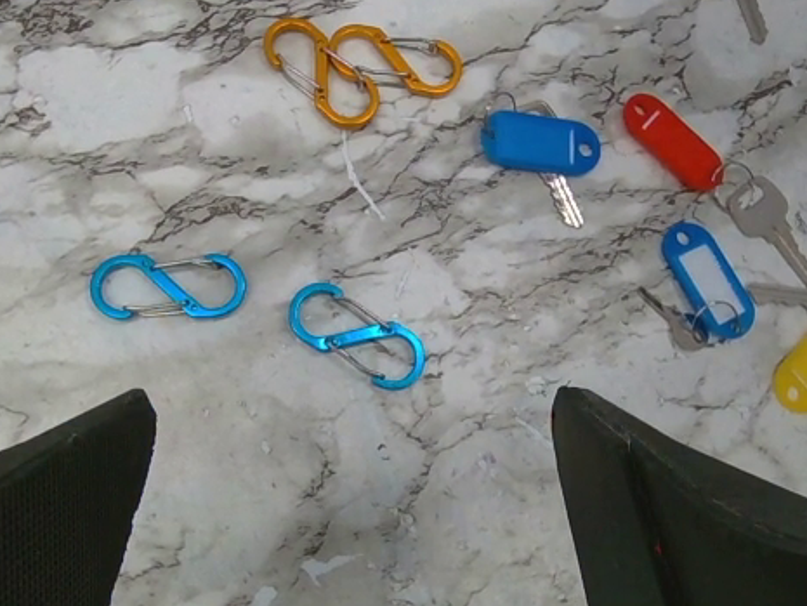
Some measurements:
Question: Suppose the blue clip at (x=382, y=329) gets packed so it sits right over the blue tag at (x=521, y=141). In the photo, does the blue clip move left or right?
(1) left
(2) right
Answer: 2

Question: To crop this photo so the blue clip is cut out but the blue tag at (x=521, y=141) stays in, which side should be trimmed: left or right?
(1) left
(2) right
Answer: 1

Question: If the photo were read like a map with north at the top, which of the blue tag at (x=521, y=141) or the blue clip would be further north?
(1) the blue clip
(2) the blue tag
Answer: 2

